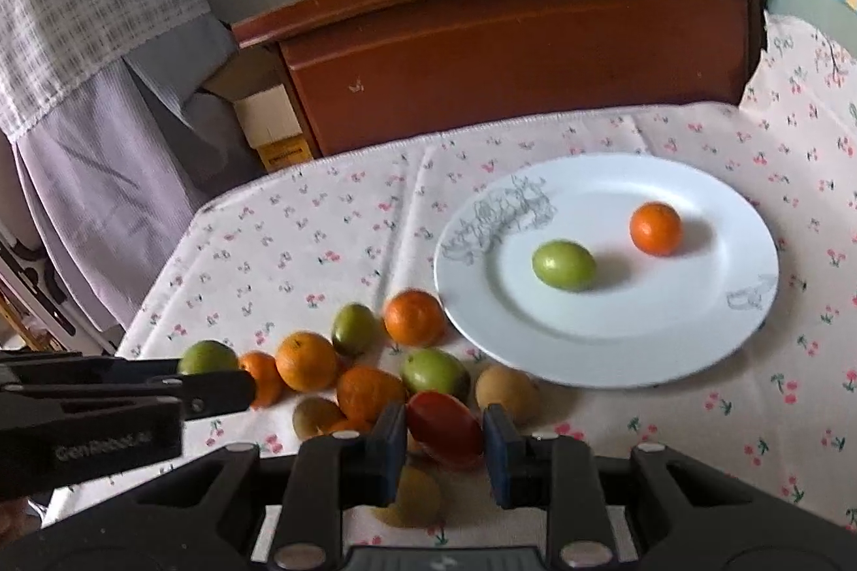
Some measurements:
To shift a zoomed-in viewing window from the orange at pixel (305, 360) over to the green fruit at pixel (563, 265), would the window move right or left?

Right

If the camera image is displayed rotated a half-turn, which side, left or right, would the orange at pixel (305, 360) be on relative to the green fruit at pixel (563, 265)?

Right

